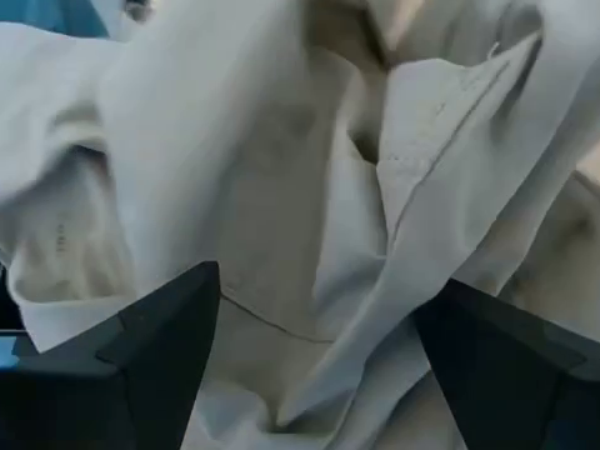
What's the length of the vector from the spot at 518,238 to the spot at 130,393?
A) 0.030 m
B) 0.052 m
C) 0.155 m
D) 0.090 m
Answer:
D
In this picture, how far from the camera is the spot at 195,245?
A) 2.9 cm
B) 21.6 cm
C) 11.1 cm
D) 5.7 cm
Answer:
C
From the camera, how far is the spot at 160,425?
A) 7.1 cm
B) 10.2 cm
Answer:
A
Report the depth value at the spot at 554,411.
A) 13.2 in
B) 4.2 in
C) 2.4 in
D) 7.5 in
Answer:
C
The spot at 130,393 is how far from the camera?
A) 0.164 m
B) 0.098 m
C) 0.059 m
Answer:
C
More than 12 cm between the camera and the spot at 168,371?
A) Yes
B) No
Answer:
B
